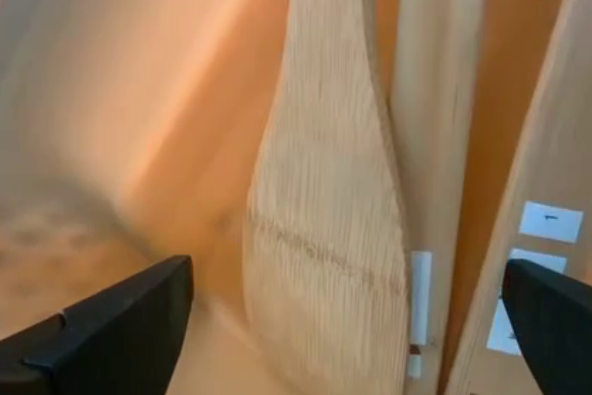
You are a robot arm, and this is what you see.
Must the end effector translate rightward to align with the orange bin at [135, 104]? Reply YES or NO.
NO.
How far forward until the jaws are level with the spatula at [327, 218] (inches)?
Looks like 1.0 inches.
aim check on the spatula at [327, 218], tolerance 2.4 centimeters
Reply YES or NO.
YES.
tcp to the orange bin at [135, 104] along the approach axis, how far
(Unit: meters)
0.084 meters ahead.
